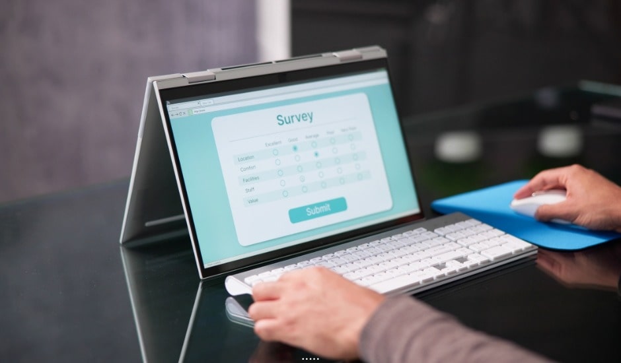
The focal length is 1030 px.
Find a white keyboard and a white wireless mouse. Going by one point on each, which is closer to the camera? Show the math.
White keyboard: at (405, 255), depth ≈ 108.5 cm
White wireless mouse: at (538, 201), depth ≈ 121.1 cm
Comparison: 108.5 < 121.1
Closer to the camera: white keyboard
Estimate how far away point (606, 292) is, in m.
1.041
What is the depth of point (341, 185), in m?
1.173
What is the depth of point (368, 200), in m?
1.187
